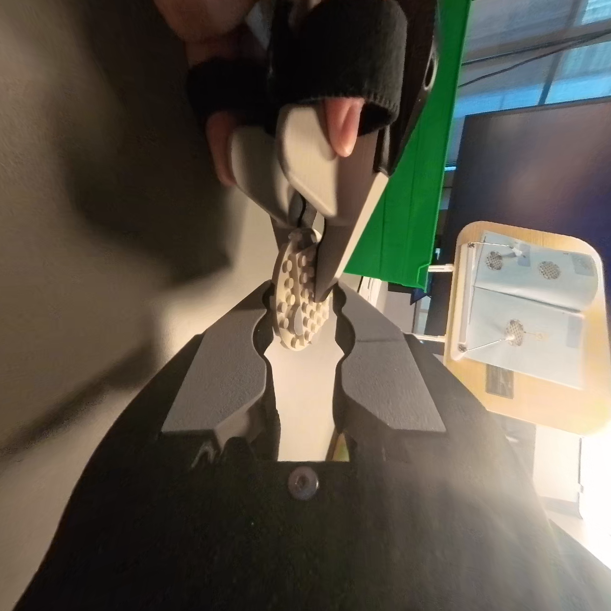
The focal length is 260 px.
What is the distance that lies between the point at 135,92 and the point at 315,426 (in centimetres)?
33.6

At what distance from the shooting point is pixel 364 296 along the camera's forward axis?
1.492ft

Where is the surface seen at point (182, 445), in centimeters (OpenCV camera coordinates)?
(-2.9, 3.3, 6.0)

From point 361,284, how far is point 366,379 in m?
0.370

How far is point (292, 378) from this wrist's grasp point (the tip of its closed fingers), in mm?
123

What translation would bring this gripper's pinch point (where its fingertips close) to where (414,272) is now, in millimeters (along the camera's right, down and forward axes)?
(120, -22, 127)

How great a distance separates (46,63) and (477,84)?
286.7 cm

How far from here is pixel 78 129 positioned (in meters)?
0.077

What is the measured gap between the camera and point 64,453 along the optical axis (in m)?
0.085

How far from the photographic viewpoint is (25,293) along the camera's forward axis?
0.234 feet

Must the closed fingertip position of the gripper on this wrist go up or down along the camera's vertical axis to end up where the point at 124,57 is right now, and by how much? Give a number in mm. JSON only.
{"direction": "up", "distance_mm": 69}

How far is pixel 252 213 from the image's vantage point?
156 millimetres

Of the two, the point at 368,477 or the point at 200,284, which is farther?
the point at 200,284

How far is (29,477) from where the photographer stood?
77 millimetres

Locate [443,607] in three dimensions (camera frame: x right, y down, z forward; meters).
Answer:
(0.020, 0.043, 0.037)

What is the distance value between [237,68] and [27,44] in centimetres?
5.6

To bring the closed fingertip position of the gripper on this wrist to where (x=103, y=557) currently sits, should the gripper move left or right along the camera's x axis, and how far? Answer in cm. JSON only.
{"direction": "left", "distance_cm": 3.2}

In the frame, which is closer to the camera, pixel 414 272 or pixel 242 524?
pixel 242 524

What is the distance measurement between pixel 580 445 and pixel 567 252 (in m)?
0.392

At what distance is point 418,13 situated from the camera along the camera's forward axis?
8.9cm

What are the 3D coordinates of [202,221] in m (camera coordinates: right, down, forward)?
(-0.049, -0.040, 0.123)

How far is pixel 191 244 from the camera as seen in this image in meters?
0.119

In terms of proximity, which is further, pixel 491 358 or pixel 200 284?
pixel 491 358

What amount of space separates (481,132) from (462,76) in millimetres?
1490

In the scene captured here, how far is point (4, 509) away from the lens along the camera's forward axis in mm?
73

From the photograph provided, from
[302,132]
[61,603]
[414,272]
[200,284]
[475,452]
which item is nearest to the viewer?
[61,603]

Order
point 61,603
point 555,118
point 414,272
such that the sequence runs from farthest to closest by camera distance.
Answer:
point 555,118
point 414,272
point 61,603
